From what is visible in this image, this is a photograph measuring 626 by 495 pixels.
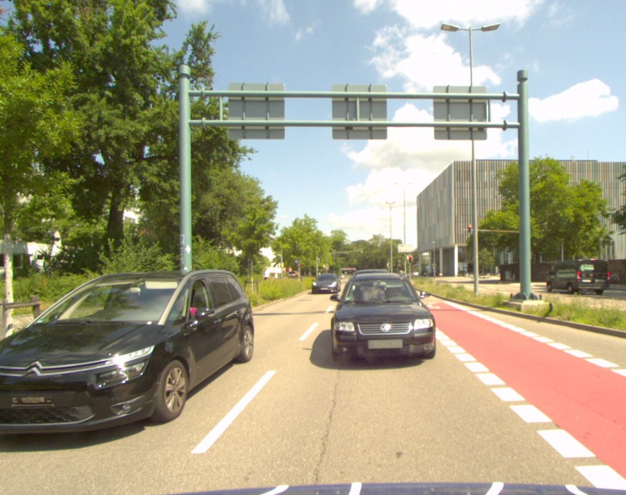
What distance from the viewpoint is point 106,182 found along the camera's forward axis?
2396 cm

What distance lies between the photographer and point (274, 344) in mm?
9893

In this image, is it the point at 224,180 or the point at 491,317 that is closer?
the point at 491,317

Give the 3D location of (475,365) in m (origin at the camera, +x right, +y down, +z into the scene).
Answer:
(2.75, 1.98, 6.66)

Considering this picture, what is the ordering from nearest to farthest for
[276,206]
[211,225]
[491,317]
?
[491,317] → [211,225] → [276,206]

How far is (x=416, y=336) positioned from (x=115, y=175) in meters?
22.2

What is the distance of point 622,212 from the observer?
30.3 m

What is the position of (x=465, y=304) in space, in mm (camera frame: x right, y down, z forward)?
(6224, 2298, 16262)

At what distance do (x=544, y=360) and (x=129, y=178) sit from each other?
70.7 ft

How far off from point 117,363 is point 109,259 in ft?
72.8

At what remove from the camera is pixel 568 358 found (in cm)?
669

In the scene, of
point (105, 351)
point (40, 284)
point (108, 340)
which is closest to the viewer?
point (105, 351)

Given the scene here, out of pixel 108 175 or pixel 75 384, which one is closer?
pixel 75 384

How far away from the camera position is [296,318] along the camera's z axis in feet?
49.4

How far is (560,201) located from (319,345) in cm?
4890

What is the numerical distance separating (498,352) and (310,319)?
314 inches

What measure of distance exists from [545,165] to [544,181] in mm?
1956

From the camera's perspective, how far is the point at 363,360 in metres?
6.04

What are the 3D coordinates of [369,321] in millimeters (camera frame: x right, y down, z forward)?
(890, 1140, 6232)

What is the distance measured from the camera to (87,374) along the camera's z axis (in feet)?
12.7

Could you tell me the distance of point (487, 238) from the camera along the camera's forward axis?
50.8m

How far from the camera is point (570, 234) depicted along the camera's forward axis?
170 feet
